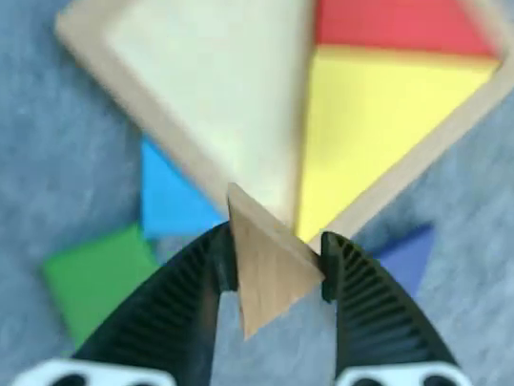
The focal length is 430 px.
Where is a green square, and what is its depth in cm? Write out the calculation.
Position in the image: (90, 278)
Endpoints: (56, 305), (154, 260)
Size in pixels = √((154 − 56)² + (305 − 260)²) = 108 px
True size ≈ 3.8 cm
Depth = focal length × true size ÷ size in pixels = 430 × 3.8 ÷ 108 = 15.1 cm
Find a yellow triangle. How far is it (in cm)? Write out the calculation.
Position in the image: (376, 101)
Endpoints: (314, 55), (403, 155)
Size in pixels = √((403 − 314)² + (155 − 55)²) = 134 px
True size ≈ 5.0 cm
Depth = focal length × true size ÷ size in pixels = 430 × 5.0 ÷ 134 = 16.0 cm
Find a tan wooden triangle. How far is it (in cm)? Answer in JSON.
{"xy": [278, 271], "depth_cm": 11.7}
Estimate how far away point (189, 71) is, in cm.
15.0
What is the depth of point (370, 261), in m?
0.110
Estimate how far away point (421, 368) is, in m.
0.078
